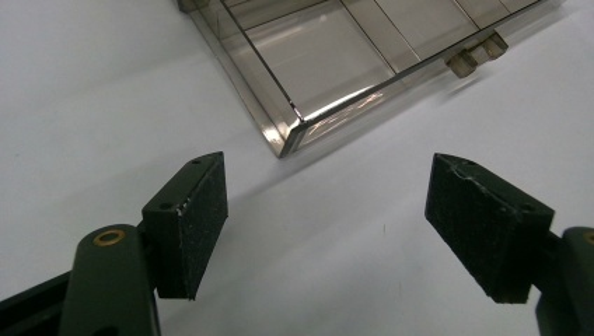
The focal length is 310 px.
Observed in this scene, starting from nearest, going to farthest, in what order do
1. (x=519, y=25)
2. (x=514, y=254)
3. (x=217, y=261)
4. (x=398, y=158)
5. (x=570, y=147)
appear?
1. (x=514, y=254)
2. (x=217, y=261)
3. (x=398, y=158)
4. (x=570, y=147)
5. (x=519, y=25)

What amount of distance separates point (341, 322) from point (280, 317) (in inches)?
0.92

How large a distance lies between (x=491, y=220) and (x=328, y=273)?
0.221 feet

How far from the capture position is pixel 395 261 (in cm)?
12.7

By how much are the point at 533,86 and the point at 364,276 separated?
153mm

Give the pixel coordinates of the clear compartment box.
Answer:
[329,63]

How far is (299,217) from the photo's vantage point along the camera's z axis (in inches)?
4.98

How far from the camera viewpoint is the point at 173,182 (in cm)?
7.6

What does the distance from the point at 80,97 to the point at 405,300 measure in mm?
160

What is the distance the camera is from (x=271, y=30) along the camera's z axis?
15.5 centimetres

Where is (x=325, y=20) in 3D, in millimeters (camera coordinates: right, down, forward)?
(15, -80, 163)

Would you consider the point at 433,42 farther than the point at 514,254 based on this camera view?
Yes

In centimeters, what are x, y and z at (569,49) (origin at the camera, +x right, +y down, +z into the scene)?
(17.3, -7.5, 19.2)

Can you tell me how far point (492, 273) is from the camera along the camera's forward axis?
2.76 inches

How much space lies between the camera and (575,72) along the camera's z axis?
0.609 feet

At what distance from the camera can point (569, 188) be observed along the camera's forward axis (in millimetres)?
156

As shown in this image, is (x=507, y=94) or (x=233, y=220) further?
(x=507, y=94)

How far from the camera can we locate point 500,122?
0.162m
